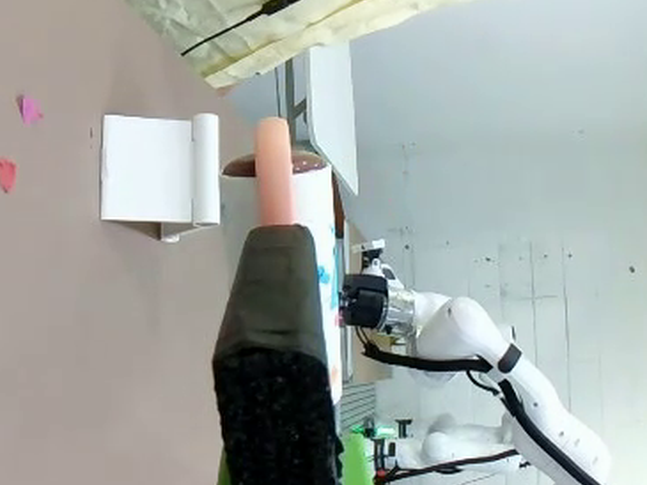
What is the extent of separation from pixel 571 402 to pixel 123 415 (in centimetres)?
361.9

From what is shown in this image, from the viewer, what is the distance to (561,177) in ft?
12.711

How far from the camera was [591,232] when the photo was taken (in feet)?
12.363

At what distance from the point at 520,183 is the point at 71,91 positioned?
3.748 m

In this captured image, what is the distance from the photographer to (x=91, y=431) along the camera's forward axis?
516mm

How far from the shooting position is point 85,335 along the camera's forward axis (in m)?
0.523

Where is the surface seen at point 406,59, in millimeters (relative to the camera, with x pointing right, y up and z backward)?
(434, 953, -3212)

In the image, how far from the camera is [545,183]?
154.03 inches

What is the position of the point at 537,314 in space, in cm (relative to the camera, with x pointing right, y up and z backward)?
(133.8, -42.3, -381.4)

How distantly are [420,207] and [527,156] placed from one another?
0.776 m

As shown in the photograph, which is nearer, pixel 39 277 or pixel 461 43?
pixel 39 277

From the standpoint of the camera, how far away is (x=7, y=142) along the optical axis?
17.33 inches

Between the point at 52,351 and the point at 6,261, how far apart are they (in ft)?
0.288

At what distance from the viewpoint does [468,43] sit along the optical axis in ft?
9.818

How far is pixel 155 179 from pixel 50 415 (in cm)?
24.2

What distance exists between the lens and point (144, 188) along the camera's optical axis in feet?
1.921

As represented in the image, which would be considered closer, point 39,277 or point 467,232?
point 39,277

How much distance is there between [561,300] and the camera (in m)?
3.776

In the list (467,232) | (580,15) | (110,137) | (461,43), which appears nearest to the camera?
(110,137)

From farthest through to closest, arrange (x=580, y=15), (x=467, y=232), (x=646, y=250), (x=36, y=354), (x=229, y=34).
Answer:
(x=467, y=232) > (x=646, y=250) > (x=580, y=15) > (x=229, y=34) > (x=36, y=354)

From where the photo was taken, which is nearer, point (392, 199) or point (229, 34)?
point (229, 34)

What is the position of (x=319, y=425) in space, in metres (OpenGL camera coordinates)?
(0.000, -0.027, -0.090)

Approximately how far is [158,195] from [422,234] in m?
3.640
